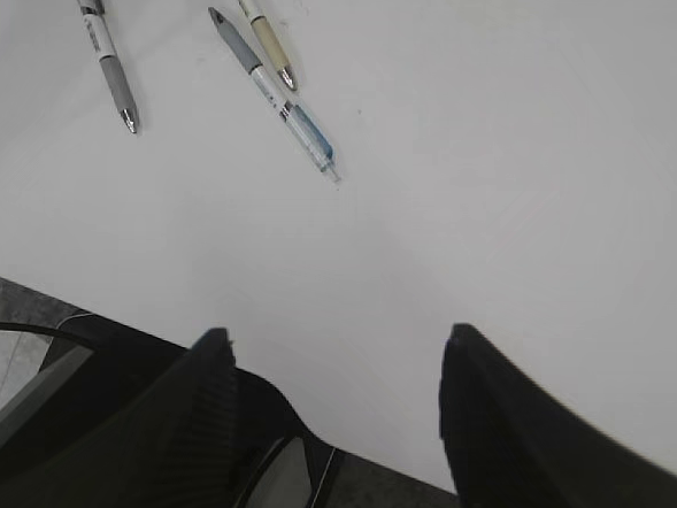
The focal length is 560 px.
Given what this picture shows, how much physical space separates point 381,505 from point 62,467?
1181mm

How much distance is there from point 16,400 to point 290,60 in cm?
70.2

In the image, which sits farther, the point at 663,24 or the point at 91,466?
the point at 663,24

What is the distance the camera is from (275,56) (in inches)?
14.95

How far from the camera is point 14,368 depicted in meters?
1.18

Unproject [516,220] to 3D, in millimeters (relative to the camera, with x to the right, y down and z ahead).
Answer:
(120, -23, 379)

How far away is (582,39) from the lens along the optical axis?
1.249 feet

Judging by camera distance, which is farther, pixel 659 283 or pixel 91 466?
pixel 659 283

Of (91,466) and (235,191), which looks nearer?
(91,466)

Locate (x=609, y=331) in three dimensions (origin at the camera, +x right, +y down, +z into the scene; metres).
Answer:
(0.177, 0.050, 0.374)

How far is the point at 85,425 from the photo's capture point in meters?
0.72

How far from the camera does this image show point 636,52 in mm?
379

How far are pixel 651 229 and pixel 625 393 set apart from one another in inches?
4.27

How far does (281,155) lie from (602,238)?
0.22 m

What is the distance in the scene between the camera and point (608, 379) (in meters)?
0.37

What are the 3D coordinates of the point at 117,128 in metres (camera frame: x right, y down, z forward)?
(-0.154, -0.088, 0.393)

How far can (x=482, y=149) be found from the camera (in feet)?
1.25

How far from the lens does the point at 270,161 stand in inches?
15.25

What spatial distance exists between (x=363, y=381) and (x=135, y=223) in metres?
0.19

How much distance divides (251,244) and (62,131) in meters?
0.15

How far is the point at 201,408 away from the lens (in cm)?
9.1
